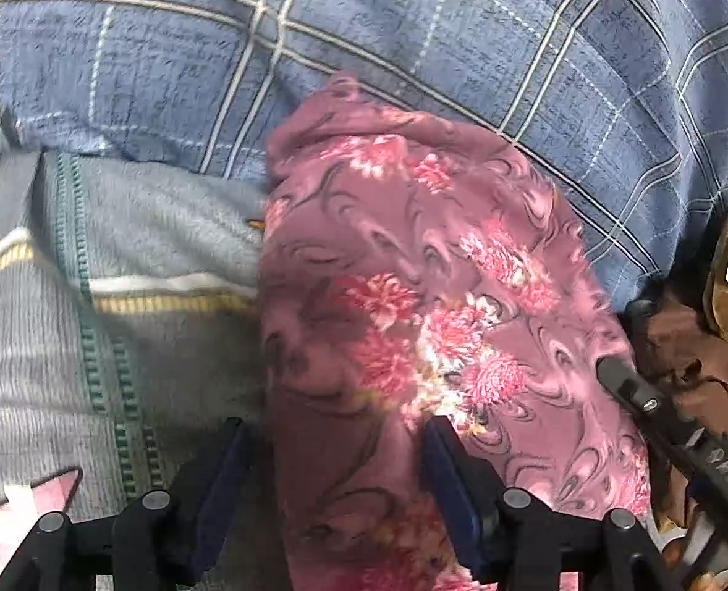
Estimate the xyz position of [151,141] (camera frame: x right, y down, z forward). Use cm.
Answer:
(-11.3, -8.7, 17.1)

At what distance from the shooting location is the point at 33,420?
80 mm

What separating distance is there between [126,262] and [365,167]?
0.10 m

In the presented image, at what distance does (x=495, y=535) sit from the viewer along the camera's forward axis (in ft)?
0.21

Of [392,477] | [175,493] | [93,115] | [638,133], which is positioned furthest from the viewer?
[638,133]

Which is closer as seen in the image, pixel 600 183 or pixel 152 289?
pixel 152 289

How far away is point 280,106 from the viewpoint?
0.588ft

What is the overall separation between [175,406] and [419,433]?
0.255 feet

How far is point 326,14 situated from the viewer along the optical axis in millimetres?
147

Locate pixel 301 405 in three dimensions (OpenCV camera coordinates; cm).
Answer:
(-1.8, 3.2, 10.7)

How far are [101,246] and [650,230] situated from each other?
0.42 m

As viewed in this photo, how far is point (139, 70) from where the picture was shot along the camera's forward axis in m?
0.14

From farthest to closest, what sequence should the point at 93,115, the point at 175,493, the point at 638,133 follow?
the point at 638,133 > the point at 93,115 > the point at 175,493

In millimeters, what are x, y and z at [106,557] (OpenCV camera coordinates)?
(-53, 53, 51)

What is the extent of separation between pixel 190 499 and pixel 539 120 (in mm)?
261

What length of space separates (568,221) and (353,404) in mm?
183

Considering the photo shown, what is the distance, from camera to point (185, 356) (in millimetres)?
117

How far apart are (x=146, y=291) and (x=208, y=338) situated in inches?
1.14

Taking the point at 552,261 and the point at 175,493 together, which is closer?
the point at 175,493

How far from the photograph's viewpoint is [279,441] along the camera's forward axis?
10.6 centimetres

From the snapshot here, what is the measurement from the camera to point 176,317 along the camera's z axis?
122mm

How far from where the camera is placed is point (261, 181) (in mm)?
204
